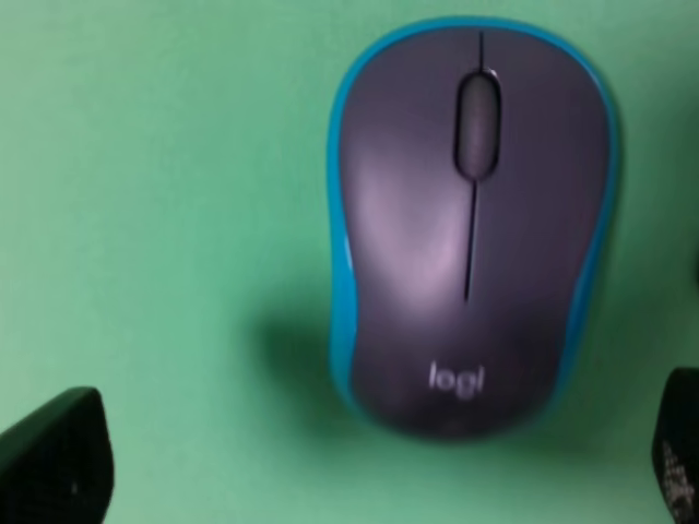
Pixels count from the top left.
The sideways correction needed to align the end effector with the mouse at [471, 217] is 2 cm right.
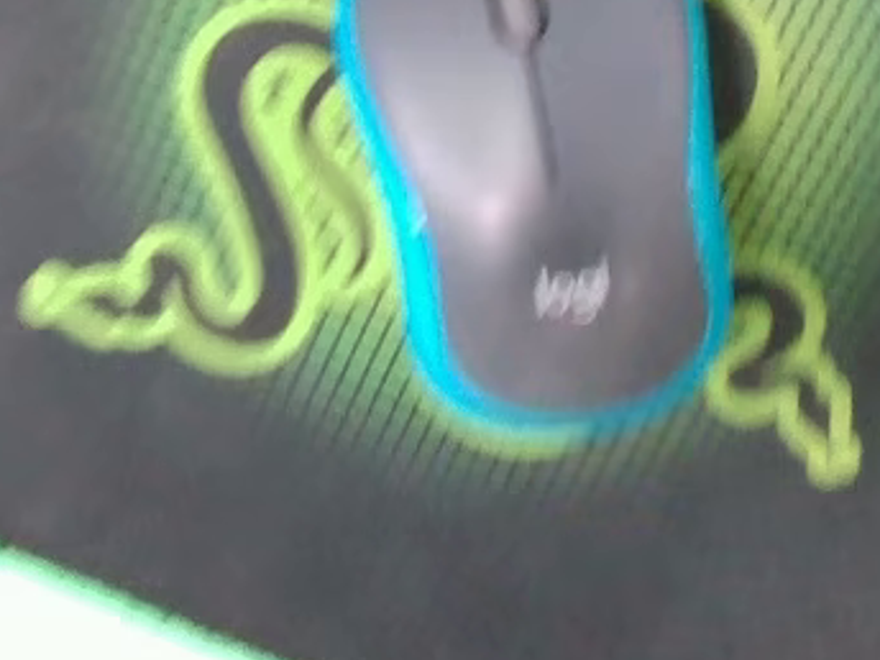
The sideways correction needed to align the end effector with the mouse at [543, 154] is 2 cm right.
